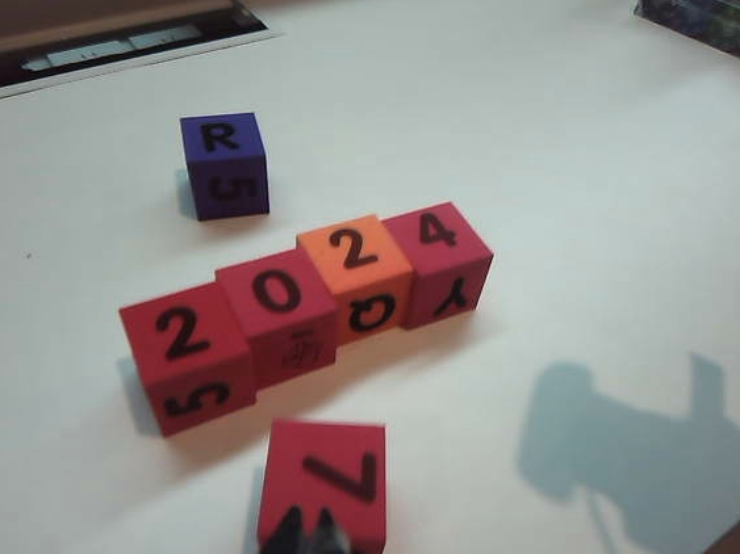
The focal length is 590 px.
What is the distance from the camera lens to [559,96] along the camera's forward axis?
1.858 ft

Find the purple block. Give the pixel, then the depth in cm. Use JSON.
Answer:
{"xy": [225, 164], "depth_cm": 38.7}

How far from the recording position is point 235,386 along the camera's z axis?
302mm

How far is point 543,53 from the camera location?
0.621 metres

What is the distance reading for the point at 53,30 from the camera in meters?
0.571

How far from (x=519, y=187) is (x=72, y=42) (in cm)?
42.7

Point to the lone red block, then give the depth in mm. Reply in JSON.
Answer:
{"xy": [325, 490], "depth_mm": 241}

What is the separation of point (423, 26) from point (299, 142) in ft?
0.803

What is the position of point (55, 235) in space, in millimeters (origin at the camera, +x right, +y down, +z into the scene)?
(-207, -27, 394)

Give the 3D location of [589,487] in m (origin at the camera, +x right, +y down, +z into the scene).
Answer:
(0.112, 0.108, 0.304)

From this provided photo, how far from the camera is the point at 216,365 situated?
28.2 centimetres

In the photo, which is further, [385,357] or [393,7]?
[393,7]

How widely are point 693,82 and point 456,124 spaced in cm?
27.1

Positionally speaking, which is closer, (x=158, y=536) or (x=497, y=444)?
(x=158, y=536)

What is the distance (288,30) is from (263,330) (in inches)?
16.49

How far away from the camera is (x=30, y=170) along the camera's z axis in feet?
1.427

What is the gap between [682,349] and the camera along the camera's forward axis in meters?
0.371

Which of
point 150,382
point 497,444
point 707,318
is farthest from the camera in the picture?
point 707,318

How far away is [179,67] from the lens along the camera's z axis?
21.46 inches
